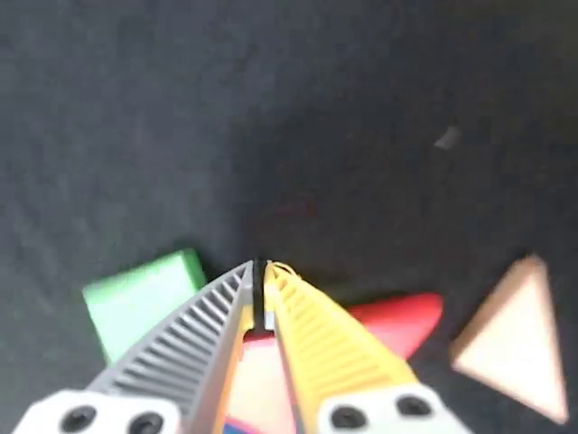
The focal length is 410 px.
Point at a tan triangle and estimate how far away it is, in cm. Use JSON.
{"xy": [511, 343], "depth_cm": 11.7}
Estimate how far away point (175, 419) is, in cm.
7.0
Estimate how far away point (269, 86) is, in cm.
10.2
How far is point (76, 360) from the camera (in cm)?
14.2
